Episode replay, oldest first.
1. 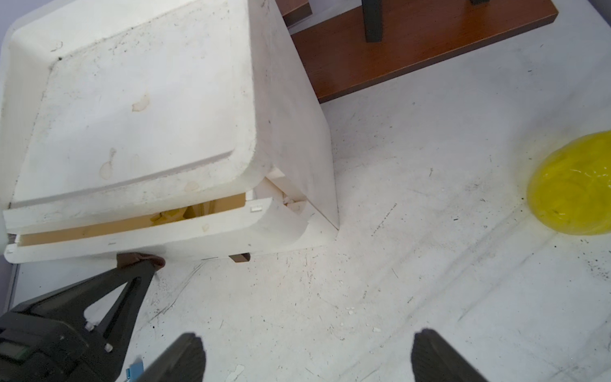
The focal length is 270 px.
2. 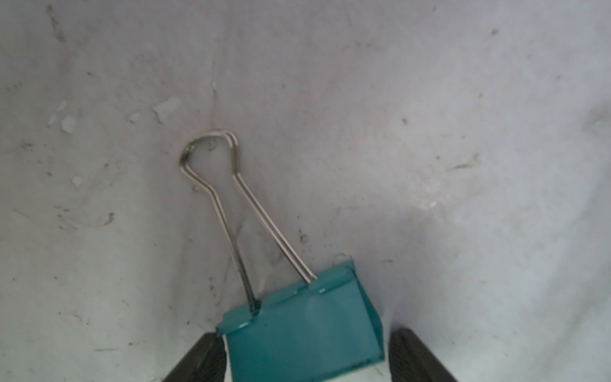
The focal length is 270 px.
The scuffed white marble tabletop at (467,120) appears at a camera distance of 8 centimeters.
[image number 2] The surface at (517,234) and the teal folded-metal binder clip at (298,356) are 8 centimeters apart.
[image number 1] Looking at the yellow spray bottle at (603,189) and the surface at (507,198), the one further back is the surface at (507,198).
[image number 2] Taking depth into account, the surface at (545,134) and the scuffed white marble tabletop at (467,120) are 2 centimeters apart.
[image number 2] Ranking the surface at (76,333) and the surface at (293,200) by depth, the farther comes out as the surface at (76,333).
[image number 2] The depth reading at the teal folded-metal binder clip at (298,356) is 9 centimeters.
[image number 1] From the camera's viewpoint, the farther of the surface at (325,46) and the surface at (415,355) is the surface at (325,46).
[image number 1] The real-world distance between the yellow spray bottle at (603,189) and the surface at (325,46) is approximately 41 centimeters.
